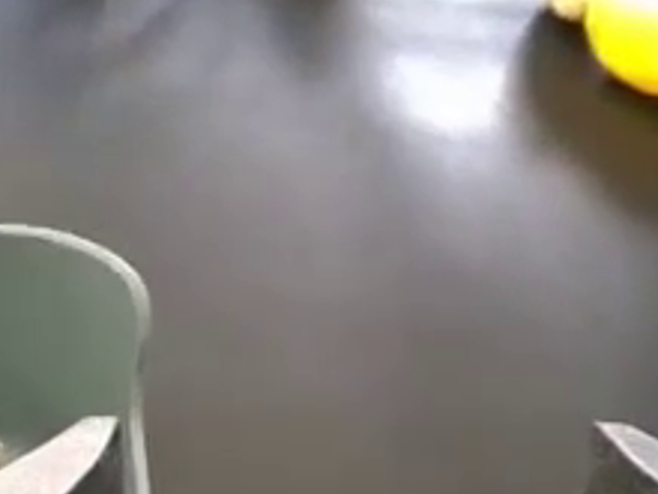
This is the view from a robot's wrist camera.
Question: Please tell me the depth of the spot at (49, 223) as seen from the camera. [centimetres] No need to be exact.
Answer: approx. 35 centimetres

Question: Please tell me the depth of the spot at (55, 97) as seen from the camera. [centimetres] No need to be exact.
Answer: approx. 40 centimetres

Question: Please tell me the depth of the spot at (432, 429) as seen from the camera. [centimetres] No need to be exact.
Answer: approx. 31 centimetres

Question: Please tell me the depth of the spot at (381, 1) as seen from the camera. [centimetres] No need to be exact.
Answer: approx. 49 centimetres

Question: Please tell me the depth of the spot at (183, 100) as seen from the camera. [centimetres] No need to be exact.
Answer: approx. 41 centimetres

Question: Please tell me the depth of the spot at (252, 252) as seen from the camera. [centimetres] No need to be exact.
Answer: approx. 36 centimetres

